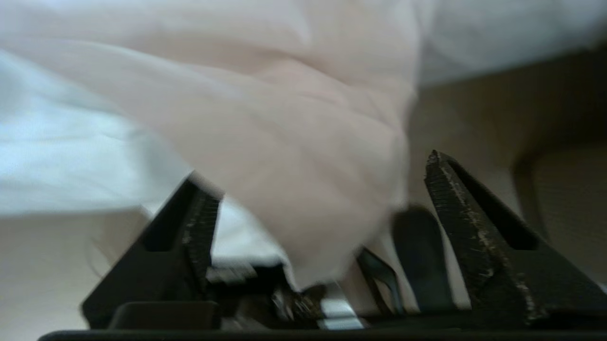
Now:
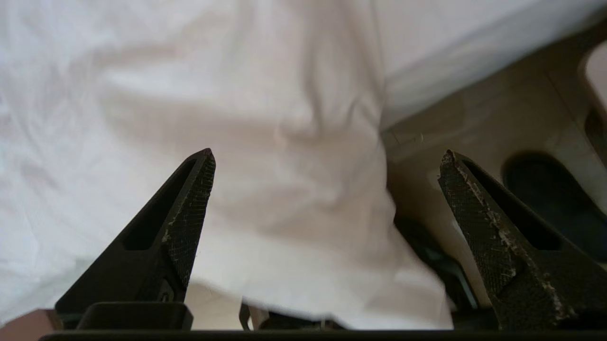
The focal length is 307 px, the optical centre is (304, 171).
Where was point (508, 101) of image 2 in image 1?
[461, 130]
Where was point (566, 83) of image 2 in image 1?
[511, 127]
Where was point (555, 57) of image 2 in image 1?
[506, 101]
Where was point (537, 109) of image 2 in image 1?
[483, 145]
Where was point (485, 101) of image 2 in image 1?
[442, 125]
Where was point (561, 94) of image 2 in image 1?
[504, 136]
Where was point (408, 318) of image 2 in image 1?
hidden
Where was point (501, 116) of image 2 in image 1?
[452, 143]
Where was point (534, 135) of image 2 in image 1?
[476, 168]
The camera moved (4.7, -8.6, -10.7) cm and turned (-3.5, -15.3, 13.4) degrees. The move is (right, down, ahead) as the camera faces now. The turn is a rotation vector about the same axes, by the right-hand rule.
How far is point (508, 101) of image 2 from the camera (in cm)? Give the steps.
Same point in image 1: (461, 130)
Lens distortion: small
With the camera's turn undone = (461, 130) rotated by (3.5, 15.3, -13.4) degrees = (566, 47)
Parallax in x = 566 − 508 = 58 px
Pixels from centre = 566 − 304 = 262 px
Depth = (focal length × move right − pixels from centre × move ahead) / parallax = (307 × 4.7 − 262 × (-10.7)) / 58 = (1442.9 − (-2803.4)) / 58 = 4246.3 / 58 = 73.2 cm
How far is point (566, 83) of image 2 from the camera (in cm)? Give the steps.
Same point in image 1: (511, 127)
Lens distortion: small
With the camera's turn undone = (511, 127) rotated by (3.5, 15.3, -13.4) degrees = (640, 22)
Parallax in x = 640 − 566 = 74 px
Pixels from centre = 640 − 304 = 336 px
Depth = (focal length × move right − pixels from centre × move ahead) / parallax = (307 × 4.7 − 336 × (-10.7)) / 74 = (1442.9 − (-3595.2)) / 74 = 5038.1 / 74 = 68.1 cm
